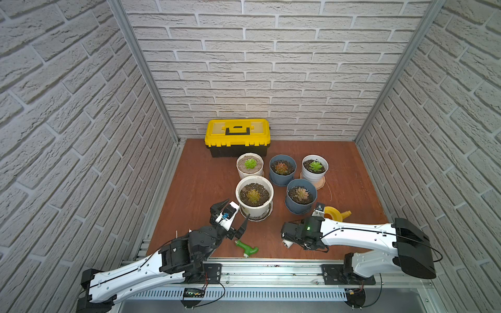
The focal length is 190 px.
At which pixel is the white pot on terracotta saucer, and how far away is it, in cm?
(314, 167), 97.1 cm
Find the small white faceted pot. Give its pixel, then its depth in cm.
(248, 164), 94.9 cm
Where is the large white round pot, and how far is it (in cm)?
(254, 193), 85.5 cm
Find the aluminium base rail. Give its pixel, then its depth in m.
(280, 280), 0.747 m
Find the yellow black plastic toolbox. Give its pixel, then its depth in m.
(231, 140), 1.018 m
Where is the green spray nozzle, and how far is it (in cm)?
(248, 251), 79.7 cm
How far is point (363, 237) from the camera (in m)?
0.474
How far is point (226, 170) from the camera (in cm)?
107.7
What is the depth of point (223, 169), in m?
1.078
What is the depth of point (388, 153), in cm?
97.4
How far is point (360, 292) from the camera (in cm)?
72.4
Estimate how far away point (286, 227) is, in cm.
64.2
